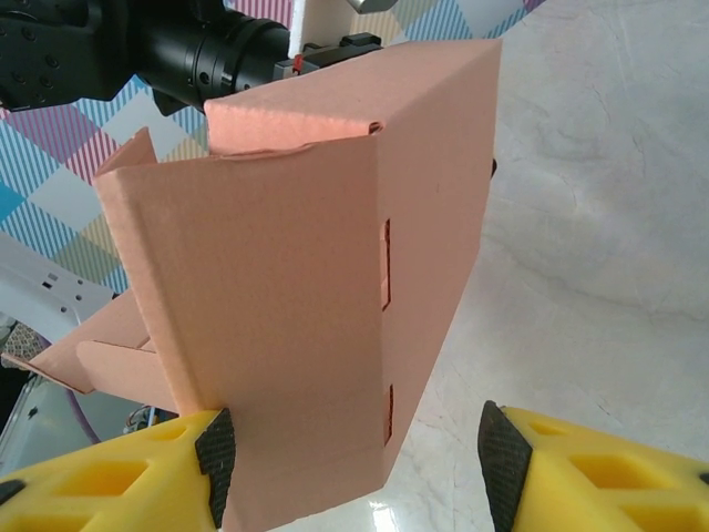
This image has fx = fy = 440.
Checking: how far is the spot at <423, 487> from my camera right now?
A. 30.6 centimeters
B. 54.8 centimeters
A
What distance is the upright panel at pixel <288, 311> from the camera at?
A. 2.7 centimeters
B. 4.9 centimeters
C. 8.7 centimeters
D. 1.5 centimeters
C
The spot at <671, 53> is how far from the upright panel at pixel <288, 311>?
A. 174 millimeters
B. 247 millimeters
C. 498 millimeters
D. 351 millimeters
C
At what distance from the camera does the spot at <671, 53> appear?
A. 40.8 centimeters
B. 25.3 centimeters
A
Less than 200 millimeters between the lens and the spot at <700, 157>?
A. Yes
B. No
B
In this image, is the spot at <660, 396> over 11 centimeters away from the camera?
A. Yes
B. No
A
